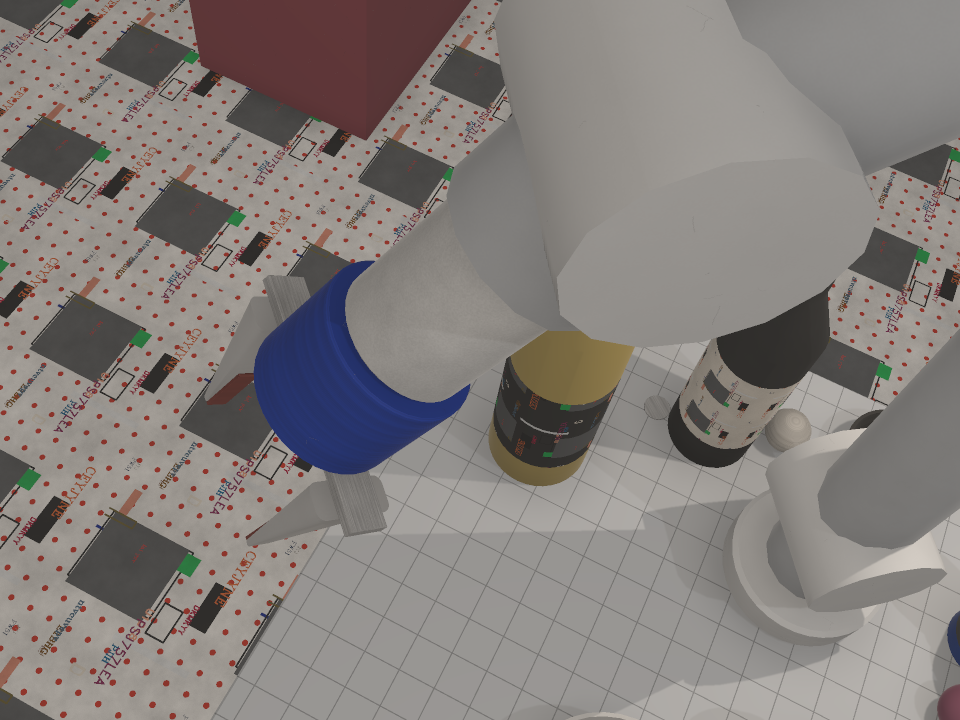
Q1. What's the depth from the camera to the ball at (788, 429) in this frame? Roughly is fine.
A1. around 0.91m

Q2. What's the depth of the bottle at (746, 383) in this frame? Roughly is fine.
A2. around 0.79m

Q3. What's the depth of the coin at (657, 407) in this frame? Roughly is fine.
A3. around 0.94m

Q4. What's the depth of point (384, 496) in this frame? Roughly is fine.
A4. around 0.47m

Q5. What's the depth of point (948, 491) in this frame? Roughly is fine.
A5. around 0.63m

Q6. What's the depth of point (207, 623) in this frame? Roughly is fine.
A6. around 1.66m

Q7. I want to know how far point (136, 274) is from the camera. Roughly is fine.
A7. around 1.96m

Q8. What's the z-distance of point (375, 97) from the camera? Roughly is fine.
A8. around 2.11m

